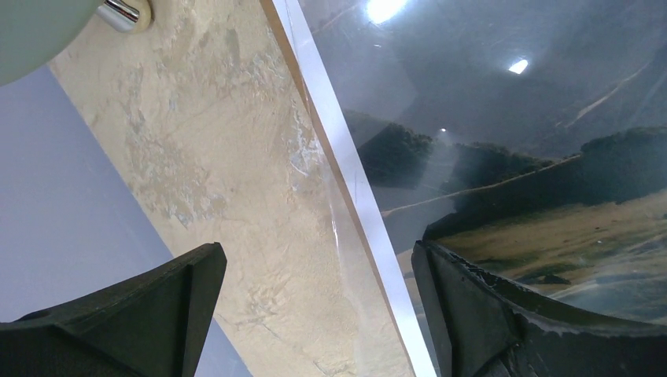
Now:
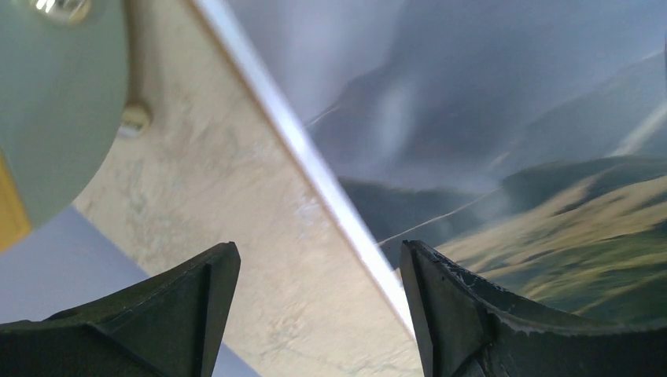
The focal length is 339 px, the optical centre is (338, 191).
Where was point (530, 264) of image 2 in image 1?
[602, 288]
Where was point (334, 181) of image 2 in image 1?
[340, 118]
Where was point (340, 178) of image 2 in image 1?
[348, 114]
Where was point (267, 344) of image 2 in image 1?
[243, 314]
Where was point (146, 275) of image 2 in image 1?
[139, 208]
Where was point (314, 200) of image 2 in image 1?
[314, 143]
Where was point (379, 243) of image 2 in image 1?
[385, 213]
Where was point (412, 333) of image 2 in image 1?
[408, 345]
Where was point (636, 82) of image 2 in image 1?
out of view
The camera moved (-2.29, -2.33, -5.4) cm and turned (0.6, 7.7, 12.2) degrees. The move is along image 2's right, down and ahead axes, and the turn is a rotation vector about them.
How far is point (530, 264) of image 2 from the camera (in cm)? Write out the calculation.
Same point in image 1: (602, 288)
Lens distortion: small
Corrected for the turn = (602, 288) rotated by (-0.6, -7.7, -12.2) degrees = (549, 235)
Shift in y = 235 - 264 = -29 px
Pixels from centre = 235 - 191 = 44 px
Depth = (focal length * move down - pixels from centre * move ahead) / shift = (339 * (-2.33) - 44 * (-5.4)) / (-29) = (-789.87 - (-237.6)) / (-29) = -552.27 / (-29) = 19.0 cm
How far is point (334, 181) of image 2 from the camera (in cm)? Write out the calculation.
Same point in image 1: (340, 118)
Lens distortion: small
Corrected for the turn = (340, 118) rotated by (-0.6, -7.7, -12.2) degrees = (279, 127)
Shift in x = 279 - 334 = -55 px
Pixels from centre = 279 - 338 = -59 px
Depth = (focal length * move right - pixels from centre * move ahead) / shift = (339 * (-2.29) - (-59) * (-5.4)) / (-55) = (-776.31 - 318.6) / (-55) = -1094.91 / (-55) = 19.9 cm
